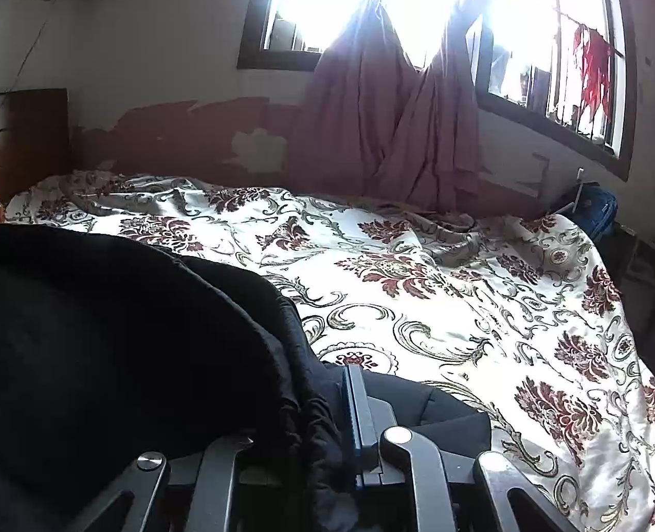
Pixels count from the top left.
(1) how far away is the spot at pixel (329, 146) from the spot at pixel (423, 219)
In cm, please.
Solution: About 40.9 centimeters.
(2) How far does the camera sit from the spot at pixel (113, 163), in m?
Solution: Its depth is about 1.129 meters.
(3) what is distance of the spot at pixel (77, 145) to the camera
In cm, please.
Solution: Looks like 109.0 centimeters.
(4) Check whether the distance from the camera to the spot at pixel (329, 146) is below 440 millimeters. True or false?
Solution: False.
